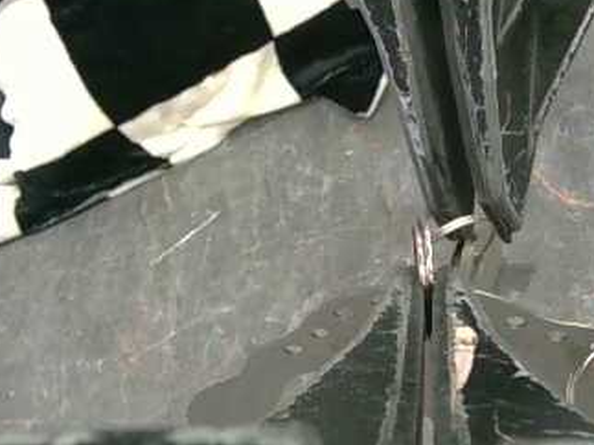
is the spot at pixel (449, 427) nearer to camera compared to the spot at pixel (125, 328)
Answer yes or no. yes
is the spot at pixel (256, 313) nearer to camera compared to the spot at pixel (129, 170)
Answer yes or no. yes
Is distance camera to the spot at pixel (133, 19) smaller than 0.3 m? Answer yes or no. no
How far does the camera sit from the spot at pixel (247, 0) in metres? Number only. 0.690
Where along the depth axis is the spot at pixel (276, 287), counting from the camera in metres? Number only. 0.627
